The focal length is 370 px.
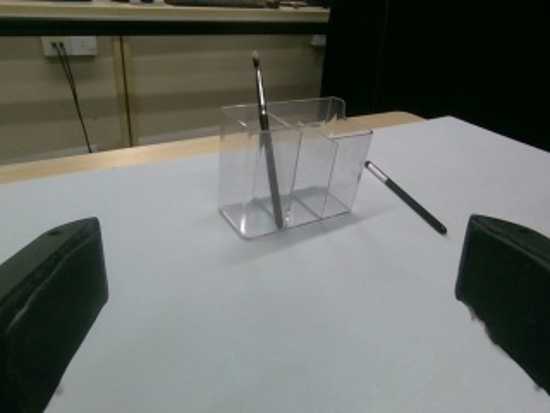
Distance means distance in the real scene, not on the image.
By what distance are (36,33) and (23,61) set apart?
362mm

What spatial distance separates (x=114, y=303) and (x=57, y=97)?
4.189 feet

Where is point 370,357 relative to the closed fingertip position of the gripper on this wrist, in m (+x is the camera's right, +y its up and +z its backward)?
(0.059, -0.087, -0.125)

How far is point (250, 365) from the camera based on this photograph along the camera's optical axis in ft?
0.725

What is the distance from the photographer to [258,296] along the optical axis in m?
0.269

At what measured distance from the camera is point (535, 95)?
1040 millimetres

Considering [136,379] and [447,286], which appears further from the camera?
[447,286]

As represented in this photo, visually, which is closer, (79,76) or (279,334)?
(279,334)

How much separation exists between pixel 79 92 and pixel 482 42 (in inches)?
52.06

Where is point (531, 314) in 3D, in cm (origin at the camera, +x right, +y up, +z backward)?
(4.9, -2.1, -7.5)

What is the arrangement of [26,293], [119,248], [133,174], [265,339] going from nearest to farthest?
[26,293] < [265,339] < [119,248] < [133,174]

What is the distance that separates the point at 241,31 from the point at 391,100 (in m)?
0.674

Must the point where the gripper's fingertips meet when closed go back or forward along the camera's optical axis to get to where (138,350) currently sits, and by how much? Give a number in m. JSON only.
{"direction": "forward", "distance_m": 0.105}

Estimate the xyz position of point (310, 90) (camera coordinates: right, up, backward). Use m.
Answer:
(0.179, 0.607, -1.970)

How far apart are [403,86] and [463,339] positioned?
1.348 meters

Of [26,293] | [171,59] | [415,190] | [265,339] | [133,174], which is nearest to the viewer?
[26,293]

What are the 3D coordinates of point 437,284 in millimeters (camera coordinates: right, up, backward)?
(128, -62, -306)

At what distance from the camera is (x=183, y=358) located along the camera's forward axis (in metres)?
0.219

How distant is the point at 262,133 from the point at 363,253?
13.8 centimetres

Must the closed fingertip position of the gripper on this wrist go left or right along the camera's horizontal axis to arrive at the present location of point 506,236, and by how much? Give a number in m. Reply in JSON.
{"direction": "right", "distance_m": 0.048}

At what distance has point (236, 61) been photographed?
1623 millimetres

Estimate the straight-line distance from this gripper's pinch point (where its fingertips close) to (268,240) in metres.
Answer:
0.216

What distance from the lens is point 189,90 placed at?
156.0cm

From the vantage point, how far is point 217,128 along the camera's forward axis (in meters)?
1.736

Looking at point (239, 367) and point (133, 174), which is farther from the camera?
point (133, 174)

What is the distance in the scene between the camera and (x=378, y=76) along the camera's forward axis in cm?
154.2

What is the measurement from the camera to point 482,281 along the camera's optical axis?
87 millimetres
